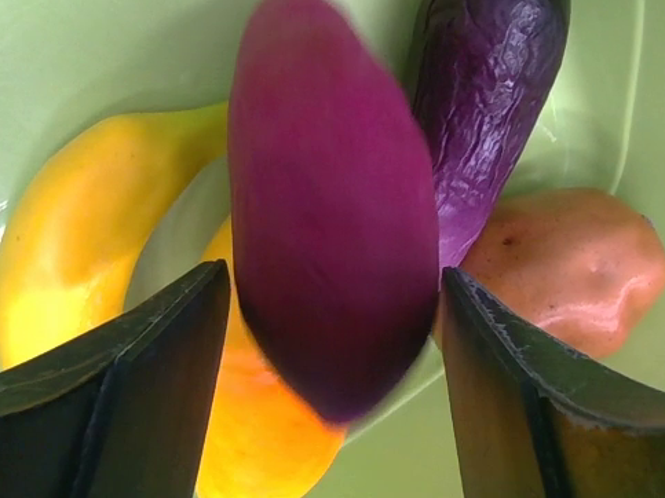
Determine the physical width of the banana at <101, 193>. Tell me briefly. The breadth of the banana at <101, 193> is about 1.3 inches.
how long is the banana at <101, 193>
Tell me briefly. A ruler laid along the banana at <101, 193> would read about 3.2 inches.
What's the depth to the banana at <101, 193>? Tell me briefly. The camera sees the banana at <101, 193> at a depth of 5.9 inches.
